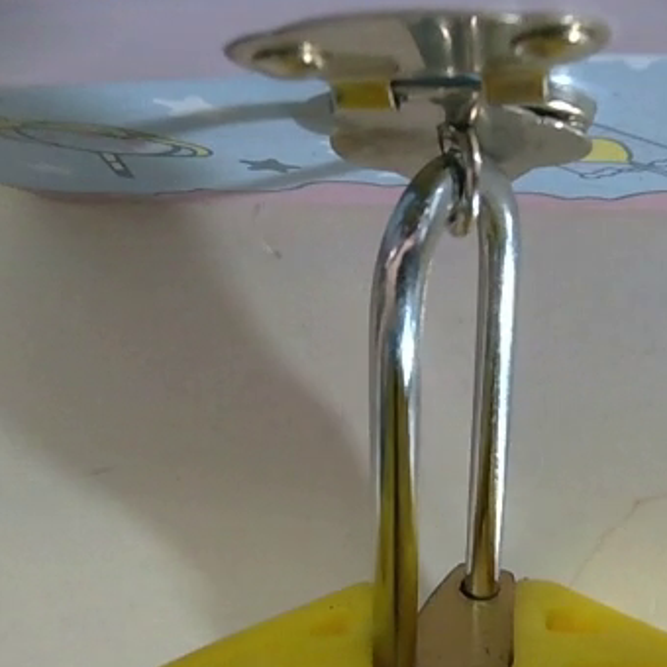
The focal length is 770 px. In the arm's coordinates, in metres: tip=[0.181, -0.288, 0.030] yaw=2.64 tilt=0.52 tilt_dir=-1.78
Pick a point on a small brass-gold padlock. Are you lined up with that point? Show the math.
Small brass-gold padlock: pixel (461, 654)
Spot straight below the gripper: (449, 625)
Offset right in the picture ≈ 0.003 m
Offset up in the picture ≈ 0.001 m
Picture right, in the arm's axes = (cos(yaw), sin(yaw)) = (cos(2.64), sin(2.64)) = (-0.877, 0.481)
Picture up, in the arm's axes = (-sin(yaw), cos(yaw)) = (-0.481, -0.877)
Move = offset right × picture right + offset up × picture up = 0.003 × (-0.877, 0.481) + 0.001 × (-0.481, -0.877) = (-0.003, 0.001) m
New position = tip + move = (0.181, -0.288) + (-0.003, 0.001) = (0.178, -0.287) m
Distance to move = √((-0.003)² + 0.001²) = 0.003 m
Lined up (within 0.02 m)? 0.003 < 0.02, so yes
